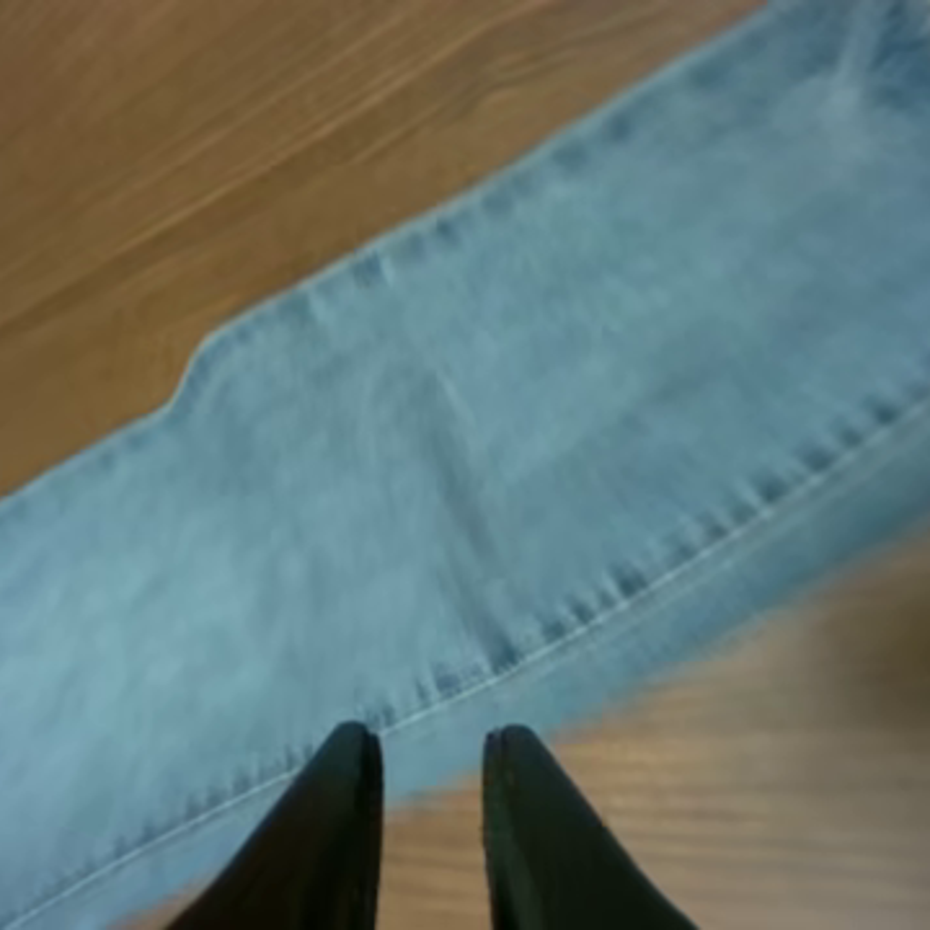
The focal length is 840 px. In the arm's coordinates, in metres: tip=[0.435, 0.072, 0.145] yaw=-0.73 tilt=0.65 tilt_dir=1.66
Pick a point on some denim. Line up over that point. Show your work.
Denim: at (536, 443)
Where the gripper would land: (703, 589)
Error right in the picture ≈ -0.049 m
Error up in the picture ≈ 0.040 m
Picture right, in the arm's axes = (cos(yaw), sin(yaw)) = (cos(-0.73), sin(-0.73)) = (0.745, -0.667)
Picture up, in the arm's axes = (-sin(yaw), cos(yaw)) = (0.667, 0.745)
Move = error right × picture right + error up × picture up = -0.049 × (0.745, -0.667) + 0.040 × (0.667, 0.745) = (-0.010, 0.062) m
Goal = tip + move = (0.435, 0.072) + (-0.010, 0.062) = (0.425, 0.134) m
Length of the move = √((-0.010)² + 0.062²) = 0.063 m
Lined up already (within 0.02 m)? 0.063 ≥ 0.02, so no
